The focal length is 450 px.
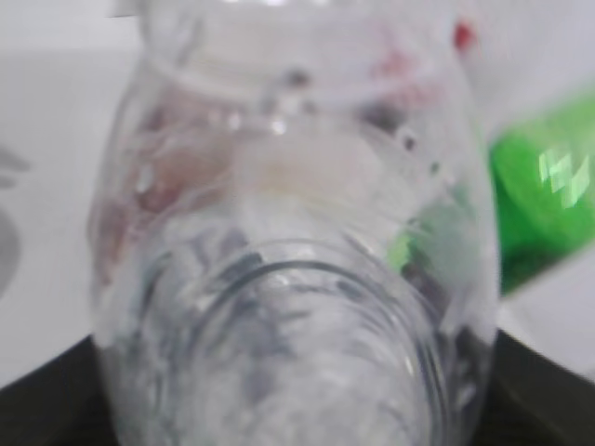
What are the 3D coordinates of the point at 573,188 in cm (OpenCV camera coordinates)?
(10.5, -0.7, 17.6)

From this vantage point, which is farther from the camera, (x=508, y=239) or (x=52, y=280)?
(x=52, y=280)

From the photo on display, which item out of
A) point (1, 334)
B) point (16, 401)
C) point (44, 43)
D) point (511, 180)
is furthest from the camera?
point (44, 43)

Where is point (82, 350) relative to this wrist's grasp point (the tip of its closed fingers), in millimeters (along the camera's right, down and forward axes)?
(-37, 0, -41)

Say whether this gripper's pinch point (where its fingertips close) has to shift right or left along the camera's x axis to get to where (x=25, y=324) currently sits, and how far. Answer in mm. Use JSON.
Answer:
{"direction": "left", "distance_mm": 123}

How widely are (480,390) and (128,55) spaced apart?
1.108 feet

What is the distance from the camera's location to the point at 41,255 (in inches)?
9.00

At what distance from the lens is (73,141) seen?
27.5 cm

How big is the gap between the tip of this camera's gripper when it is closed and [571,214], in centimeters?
12.1

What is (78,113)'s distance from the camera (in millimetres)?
288

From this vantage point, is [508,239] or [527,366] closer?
[527,366]

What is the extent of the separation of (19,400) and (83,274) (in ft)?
0.592

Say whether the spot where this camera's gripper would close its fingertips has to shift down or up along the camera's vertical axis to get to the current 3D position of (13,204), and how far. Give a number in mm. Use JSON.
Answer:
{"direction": "up", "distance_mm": 26}

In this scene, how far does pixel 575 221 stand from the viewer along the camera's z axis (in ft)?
0.579

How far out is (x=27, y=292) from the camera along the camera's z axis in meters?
0.216

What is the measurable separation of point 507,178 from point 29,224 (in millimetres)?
227

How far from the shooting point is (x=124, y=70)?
0.328 m

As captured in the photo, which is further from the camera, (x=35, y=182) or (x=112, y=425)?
(x=35, y=182)

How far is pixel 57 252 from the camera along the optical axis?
23.3 cm

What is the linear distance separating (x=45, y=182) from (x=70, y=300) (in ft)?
0.234

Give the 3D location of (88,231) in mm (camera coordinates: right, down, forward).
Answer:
(-113, 14, 246)

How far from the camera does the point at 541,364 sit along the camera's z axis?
0.075m

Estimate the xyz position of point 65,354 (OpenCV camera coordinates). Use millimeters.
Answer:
(-41, 26, 80)

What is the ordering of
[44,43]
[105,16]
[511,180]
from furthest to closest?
1. [105,16]
2. [44,43]
3. [511,180]

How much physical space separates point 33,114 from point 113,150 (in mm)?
50

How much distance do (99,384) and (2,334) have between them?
0.551ft

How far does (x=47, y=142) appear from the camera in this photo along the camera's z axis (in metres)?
0.267
